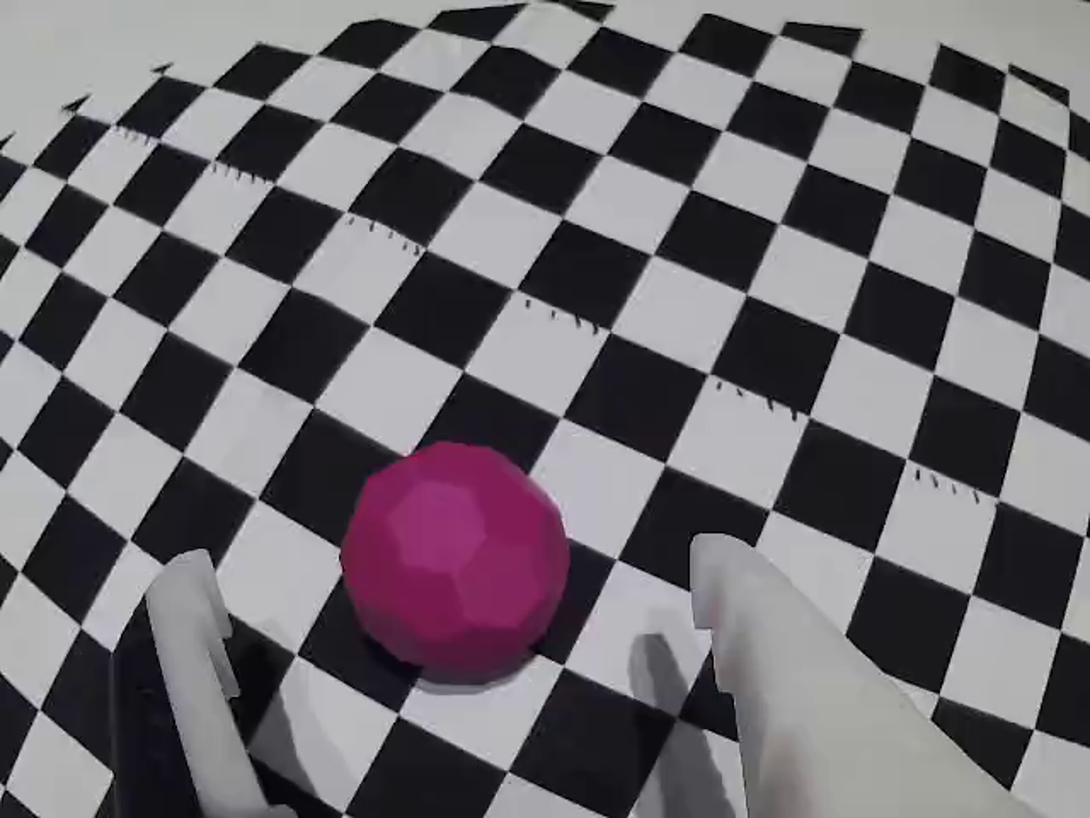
To grasp the small magenta-pink faceted ball at (x=455, y=554), the gripper must open about 3 centimeters.
From the viewpoint of this photo, the small magenta-pink faceted ball at (x=455, y=554) is 12 centimeters away.
